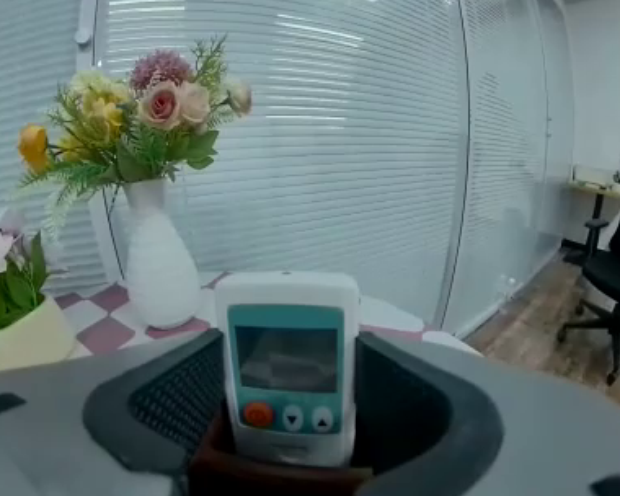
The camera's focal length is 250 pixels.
Report the depth value at the remote control @ <289, 363>.
a: 100 mm
b: 63 mm
a
Find the distance between the spot at pixel <201, 407> and the camera.
a: 165 mm
b: 87 mm
b
Of the spot at pixel <124, 260> and the spot at pixel <462, 79>, which lies nearer to the camera?
a: the spot at pixel <124, 260>
b: the spot at pixel <462, 79>
a
Camera-to-spot at pixel <294, 79> range?
a: 238 mm
b: 129 mm
c: 439 mm
c
Estimate the camera's range to the spot at pixel <506, 93>.
a: 769 mm
b: 2938 mm
c: 5741 mm
d: 1503 mm
a
